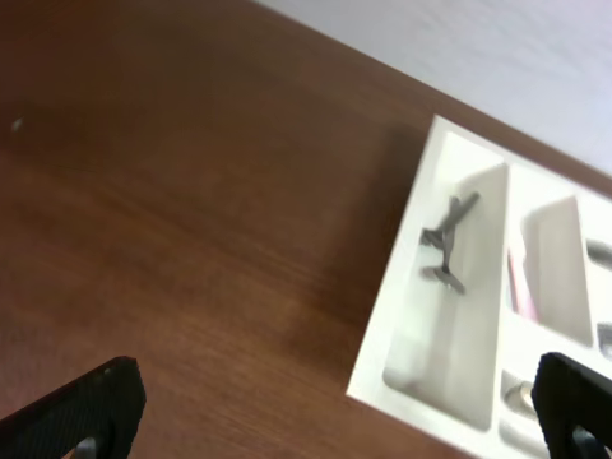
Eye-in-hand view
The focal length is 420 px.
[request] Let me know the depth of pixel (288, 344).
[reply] 29.3 cm
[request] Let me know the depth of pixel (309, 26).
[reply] 62.2 cm
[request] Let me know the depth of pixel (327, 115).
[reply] 47.2 cm
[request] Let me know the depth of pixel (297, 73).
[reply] 51.1 cm
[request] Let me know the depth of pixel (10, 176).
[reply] 32.3 cm
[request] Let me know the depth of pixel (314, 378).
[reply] 28.3 cm
